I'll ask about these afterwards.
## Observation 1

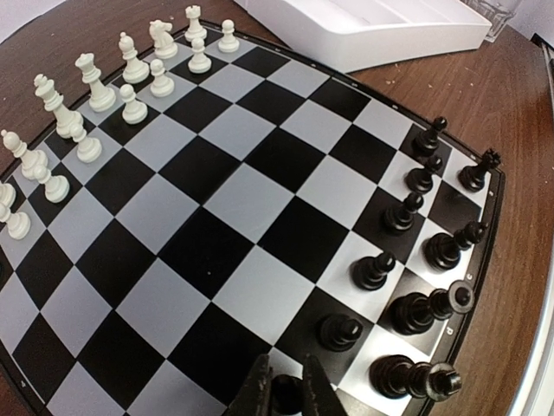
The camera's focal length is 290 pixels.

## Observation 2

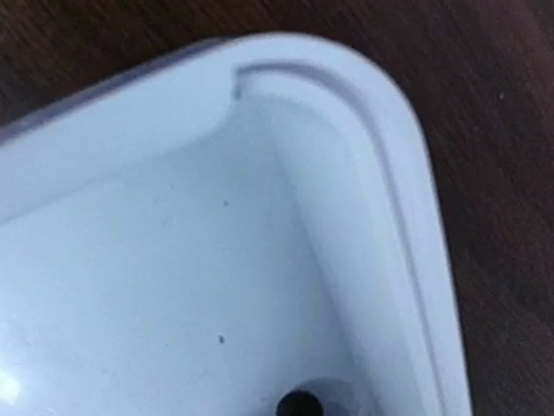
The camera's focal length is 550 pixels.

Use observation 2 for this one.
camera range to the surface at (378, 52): 3.2 inches
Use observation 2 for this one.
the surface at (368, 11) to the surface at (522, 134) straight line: 1.4 inches
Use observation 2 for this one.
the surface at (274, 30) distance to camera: 3.0 inches
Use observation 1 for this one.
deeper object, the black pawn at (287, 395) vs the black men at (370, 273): The black men
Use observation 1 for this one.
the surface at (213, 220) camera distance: 5.1 inches
